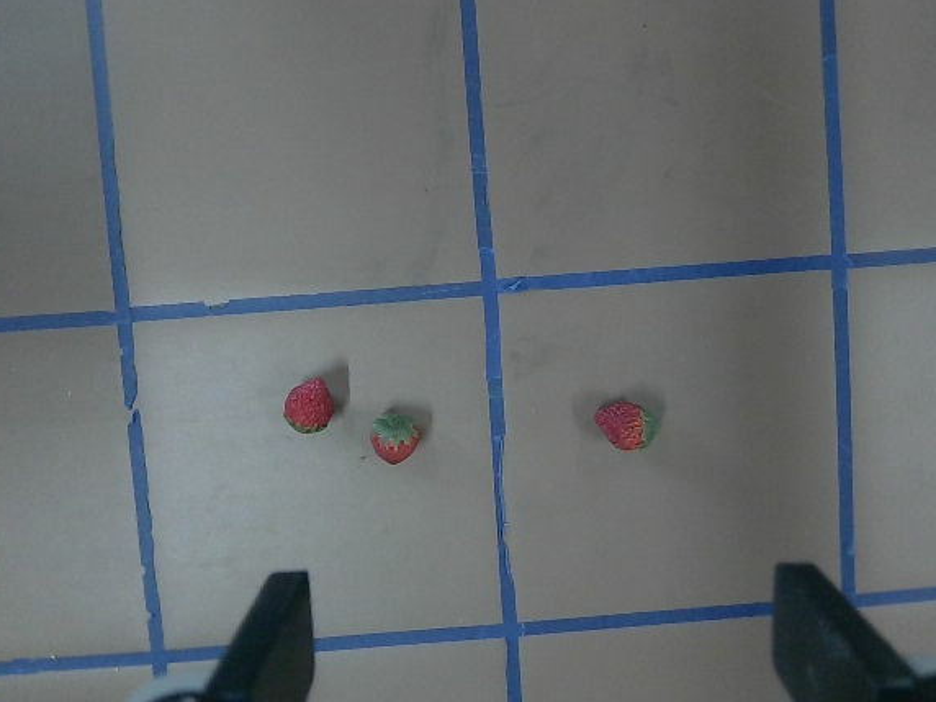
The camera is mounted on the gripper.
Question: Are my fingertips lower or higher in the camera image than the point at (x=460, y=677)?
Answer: The fingertips are higher in the camera image.

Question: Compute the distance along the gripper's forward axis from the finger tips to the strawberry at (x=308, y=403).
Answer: I'd say 32.0 centimeters.

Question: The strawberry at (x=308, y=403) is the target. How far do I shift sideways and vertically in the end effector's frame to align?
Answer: Move 12.5 centimeters left and 3.4 centimeters down.

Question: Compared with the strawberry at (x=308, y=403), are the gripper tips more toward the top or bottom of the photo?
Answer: The gripper tips are closer to the bottom edge than the strawberry at (x=308, y=403).

